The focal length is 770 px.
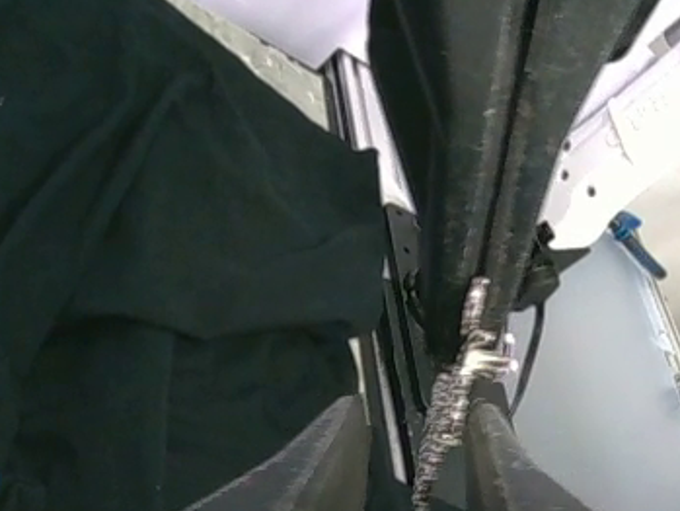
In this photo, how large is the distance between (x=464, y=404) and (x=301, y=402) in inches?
13.52

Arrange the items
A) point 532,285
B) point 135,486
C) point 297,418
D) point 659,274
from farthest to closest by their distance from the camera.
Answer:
1. point 659,274
2. point 532,285
3. point 297,418
4. point 135,486

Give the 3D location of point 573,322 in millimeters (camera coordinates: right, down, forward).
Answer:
(253, 72, 802)

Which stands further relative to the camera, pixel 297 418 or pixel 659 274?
pixel 659 274

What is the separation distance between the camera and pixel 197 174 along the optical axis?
0.519 meters

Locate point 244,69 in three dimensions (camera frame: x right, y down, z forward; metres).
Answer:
(-0.074, -0.147, 0.638)

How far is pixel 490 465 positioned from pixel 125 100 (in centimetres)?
44.9

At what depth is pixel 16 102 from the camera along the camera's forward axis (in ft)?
1.525

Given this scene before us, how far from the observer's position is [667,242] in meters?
1.179

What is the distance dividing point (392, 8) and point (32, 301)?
0.942ft

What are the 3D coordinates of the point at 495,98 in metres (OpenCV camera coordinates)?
(0.025, -0.025, 0.123)

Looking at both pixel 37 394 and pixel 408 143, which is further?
pixel 37 394

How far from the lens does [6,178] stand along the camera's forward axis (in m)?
0.431

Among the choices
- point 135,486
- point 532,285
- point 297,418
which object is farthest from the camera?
point 532,285

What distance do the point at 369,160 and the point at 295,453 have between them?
577mm

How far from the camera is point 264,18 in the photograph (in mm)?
747

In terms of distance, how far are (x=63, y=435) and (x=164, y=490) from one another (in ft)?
0.183

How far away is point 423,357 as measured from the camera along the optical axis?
1.932ft

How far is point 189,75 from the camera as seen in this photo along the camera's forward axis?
568mm

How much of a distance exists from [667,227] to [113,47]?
0.920 metres

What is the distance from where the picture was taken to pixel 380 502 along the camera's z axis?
45.0 cm

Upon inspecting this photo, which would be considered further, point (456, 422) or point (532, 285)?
point (532, 285)

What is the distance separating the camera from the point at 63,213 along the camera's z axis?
429 millimetres
